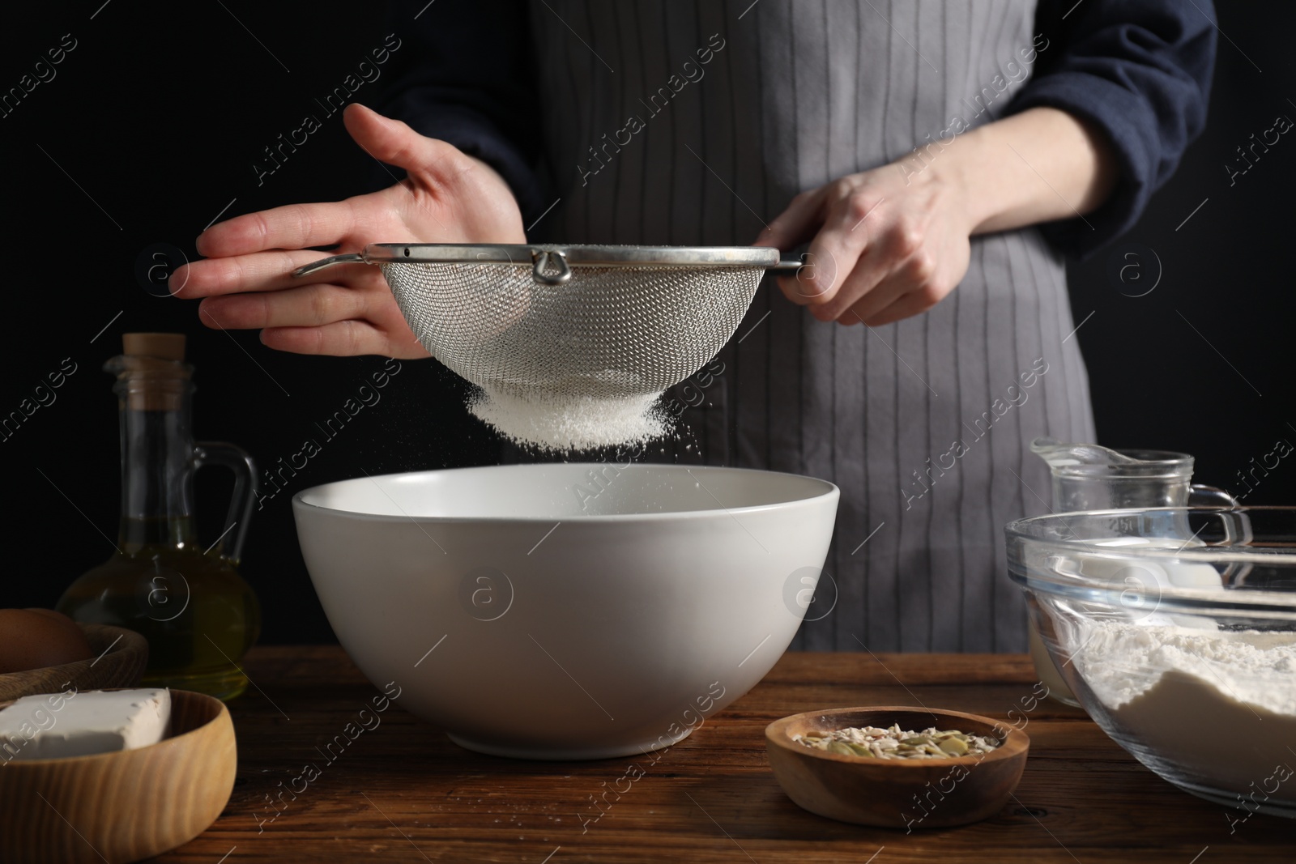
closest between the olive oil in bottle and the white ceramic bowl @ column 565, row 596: the white ceramic bowl
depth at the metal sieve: 82 centimeters
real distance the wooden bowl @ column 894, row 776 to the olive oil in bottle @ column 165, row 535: 41 centimeters
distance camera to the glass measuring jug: 79 centimeters
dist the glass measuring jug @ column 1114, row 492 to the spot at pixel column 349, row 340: 44 centimeters
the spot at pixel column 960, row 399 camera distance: 107 centimeters
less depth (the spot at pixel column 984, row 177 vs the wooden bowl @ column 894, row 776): the wooden bowl @ column 894, row 776
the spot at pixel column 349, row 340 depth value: 91 centimeters
